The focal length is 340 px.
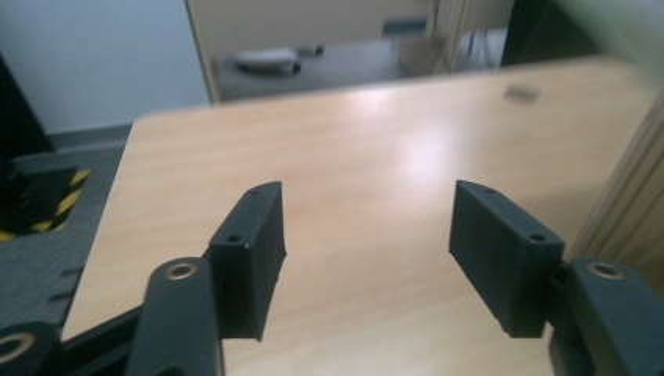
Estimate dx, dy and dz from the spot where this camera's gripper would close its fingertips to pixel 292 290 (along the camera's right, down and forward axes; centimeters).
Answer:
(-4.0, 6.9, 14.1)

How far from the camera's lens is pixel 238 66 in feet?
6.854

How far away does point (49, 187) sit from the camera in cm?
125.4

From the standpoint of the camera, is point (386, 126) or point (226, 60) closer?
point (386, 126)

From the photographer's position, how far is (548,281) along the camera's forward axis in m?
0.071

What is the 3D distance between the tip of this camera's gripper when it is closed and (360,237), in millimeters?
186

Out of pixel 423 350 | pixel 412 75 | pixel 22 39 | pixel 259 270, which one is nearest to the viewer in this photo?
pixel 259 270

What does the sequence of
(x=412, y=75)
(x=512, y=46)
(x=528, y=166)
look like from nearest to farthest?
(x=528, y=166), (x=512, y=46), (x=412, y=75)

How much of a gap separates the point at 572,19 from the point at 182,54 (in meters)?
1.496

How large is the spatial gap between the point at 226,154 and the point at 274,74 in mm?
1756

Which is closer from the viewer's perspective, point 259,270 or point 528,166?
point 259,270

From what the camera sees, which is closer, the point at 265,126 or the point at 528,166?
the point at 528,166

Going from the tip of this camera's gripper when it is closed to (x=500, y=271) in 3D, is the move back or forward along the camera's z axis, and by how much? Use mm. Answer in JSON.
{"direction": "back", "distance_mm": 35}

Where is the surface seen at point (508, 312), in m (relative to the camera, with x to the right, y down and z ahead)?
(0.039, 0.028, 0.076)

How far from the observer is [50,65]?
49.49 inches

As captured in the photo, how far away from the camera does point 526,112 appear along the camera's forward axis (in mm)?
470

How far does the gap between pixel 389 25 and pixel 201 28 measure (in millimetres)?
796

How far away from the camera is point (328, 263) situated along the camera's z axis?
27.4cm

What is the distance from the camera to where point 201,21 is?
4.316 feet

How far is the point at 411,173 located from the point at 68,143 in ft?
5.392

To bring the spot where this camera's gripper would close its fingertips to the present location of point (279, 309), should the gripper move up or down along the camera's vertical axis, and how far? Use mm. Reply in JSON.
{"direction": "down", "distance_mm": 80}

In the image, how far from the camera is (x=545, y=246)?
69mm

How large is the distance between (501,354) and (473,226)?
18.0cm

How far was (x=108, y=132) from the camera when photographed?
57.80 inches

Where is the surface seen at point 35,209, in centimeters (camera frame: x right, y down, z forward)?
(-103.2, 7.3, 116.9)

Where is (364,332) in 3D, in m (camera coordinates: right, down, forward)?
(0.021, 0.099, 0.232)

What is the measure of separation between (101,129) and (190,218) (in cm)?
146.2
